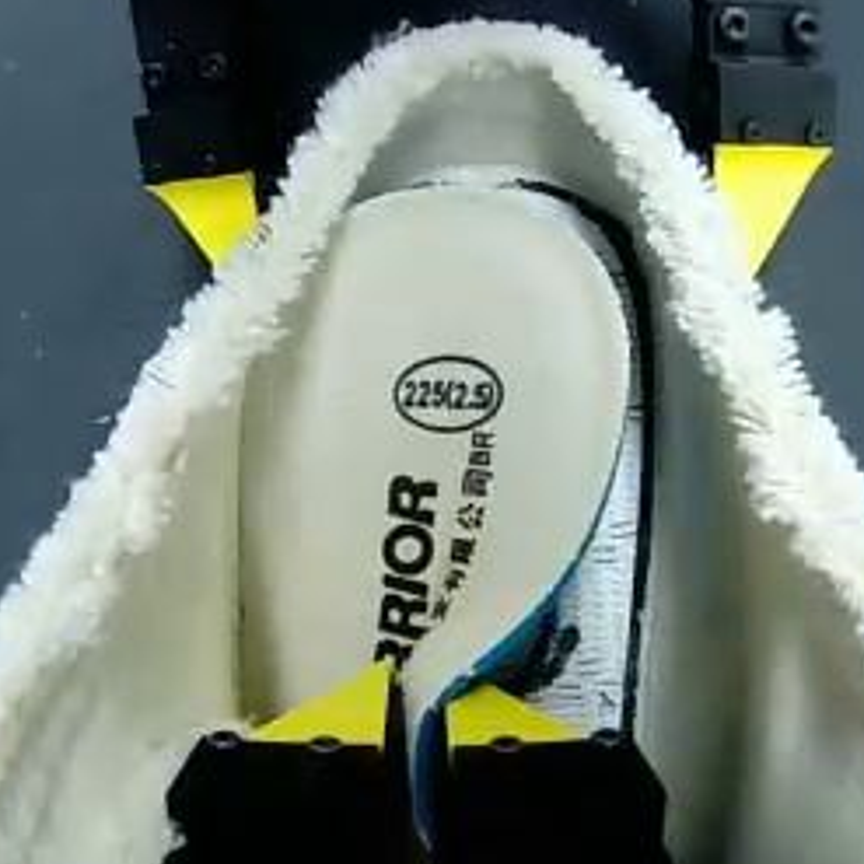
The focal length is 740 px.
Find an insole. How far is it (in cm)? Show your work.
Location: (432, 418)
Opposite edges: (416, 725), (451, 184)
Span in the image = √((451 − 416)² + (725 − 184)²) = 542 px
Actual span ≈ 7.8 cm
Depth = focal length × actual span ÷ span in the image = 740 × 7.8 ÷ 542 = 10.6 cm
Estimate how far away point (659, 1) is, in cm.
14.9
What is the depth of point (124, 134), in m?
0.157
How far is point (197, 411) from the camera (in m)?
0.087
